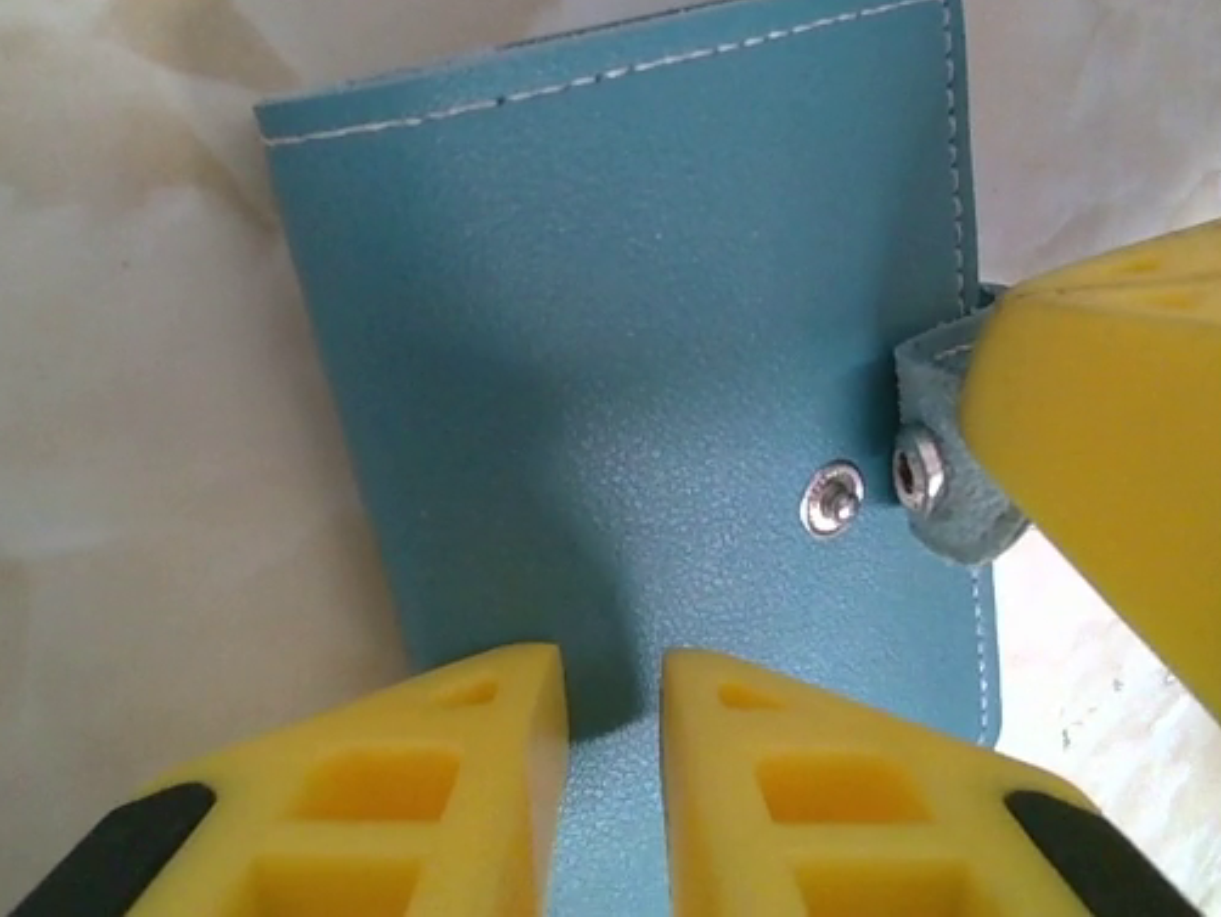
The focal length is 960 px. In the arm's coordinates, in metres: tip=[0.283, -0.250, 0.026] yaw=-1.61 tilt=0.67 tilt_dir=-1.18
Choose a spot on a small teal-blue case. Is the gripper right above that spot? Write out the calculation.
Small teal-blue case: pixel (619, 266)
Where the gripper would land: (597, 682)
Gap right in the picture ≈ 0.001 m
Gap up in the picture ≈ 0.042 m
Picture right, in the arm's axes = (cos(yaw), sin(yaw)) = (cos(-1.61), sin(-1.61)) = (-0.039, -0.999)
Picture up, in the arm's axes = (-sin(yaw), cos(yaw)) = (0.999, -0.039)
Move = gap right × picture right + gap up × picture up = 0.001 × (-0.039, -0.999) + 0.042 × (0.999, -0.039) = (0.042, -0.003) m
New position = tip + move = (0.283, -0.250) + (0.042, -0.003) = (0.325, -0.253) m
Length of the move = √(0.042² + (-0.003)²) = 0.042 m
Lined up (within 0.02 m)? 0.042 ≥ 0.02, so no
